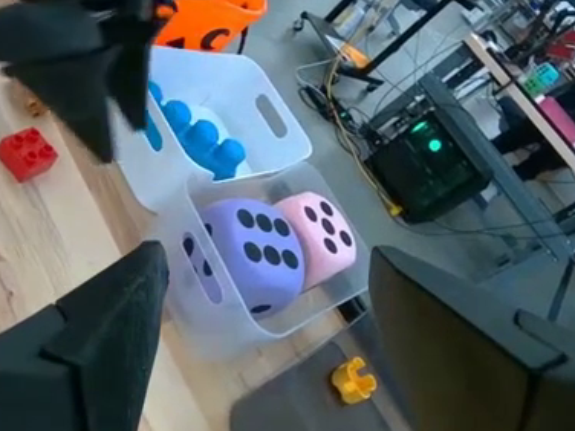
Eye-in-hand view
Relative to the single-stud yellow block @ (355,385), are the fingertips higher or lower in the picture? higher
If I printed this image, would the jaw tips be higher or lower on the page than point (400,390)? higher
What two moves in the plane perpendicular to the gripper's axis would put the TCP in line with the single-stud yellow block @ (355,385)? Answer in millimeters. right by 110mm and down by 280mm
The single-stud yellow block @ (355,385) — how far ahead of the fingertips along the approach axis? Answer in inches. 10.4in
